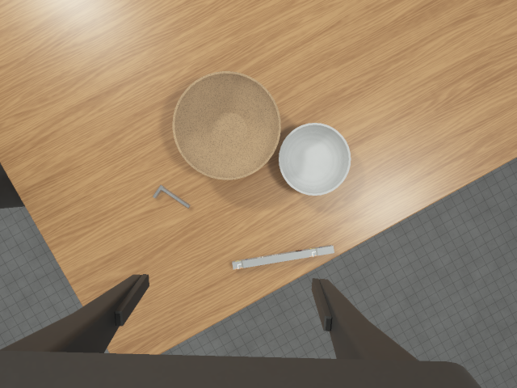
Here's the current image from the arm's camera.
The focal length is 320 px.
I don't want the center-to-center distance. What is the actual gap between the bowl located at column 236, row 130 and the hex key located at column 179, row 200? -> 0.063 meters
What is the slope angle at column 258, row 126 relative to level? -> 37°
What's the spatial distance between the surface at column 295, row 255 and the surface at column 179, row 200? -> 0.195 meters
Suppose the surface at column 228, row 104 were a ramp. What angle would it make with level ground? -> 35°
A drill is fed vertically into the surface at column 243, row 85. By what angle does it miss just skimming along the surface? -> 41°
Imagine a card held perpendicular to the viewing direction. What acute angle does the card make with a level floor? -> 2°
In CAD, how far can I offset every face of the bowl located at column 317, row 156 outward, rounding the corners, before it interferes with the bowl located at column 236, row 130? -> 0.013 meters
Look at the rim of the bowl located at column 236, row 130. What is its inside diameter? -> 0.145 meters
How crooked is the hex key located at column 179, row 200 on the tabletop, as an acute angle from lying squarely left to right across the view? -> 35°
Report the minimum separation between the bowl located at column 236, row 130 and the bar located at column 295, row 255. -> 0.128 meters
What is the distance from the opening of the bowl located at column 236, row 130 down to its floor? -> 0.042 meters
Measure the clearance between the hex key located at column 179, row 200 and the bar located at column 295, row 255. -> 0.106 meters
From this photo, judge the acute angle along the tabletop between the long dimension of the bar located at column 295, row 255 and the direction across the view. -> 9°
